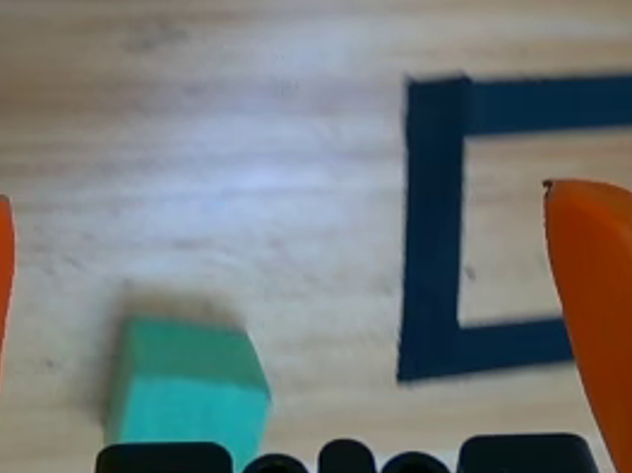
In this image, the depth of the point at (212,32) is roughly 274 mm.
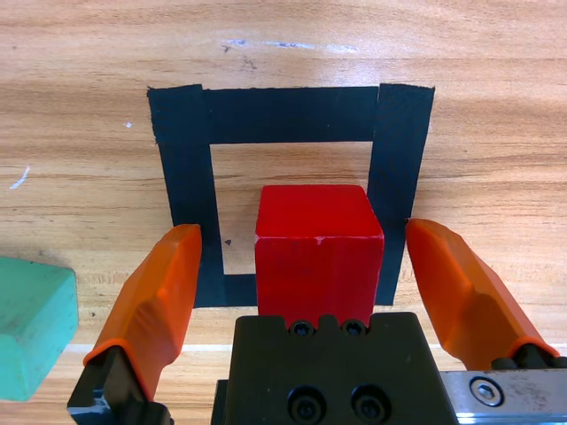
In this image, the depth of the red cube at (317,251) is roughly 105 mm.
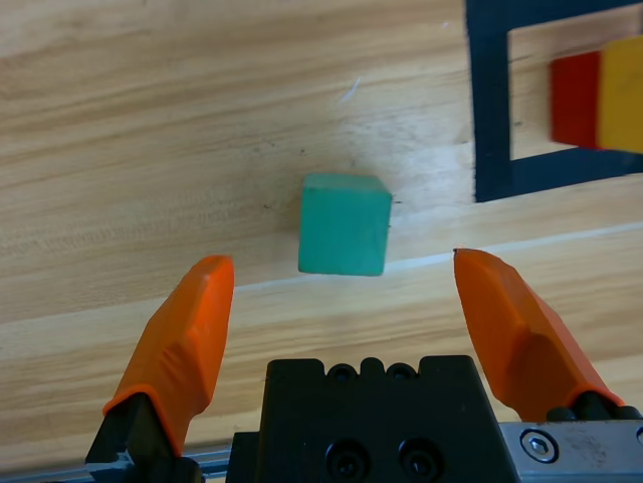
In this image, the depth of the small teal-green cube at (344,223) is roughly 178 mm.
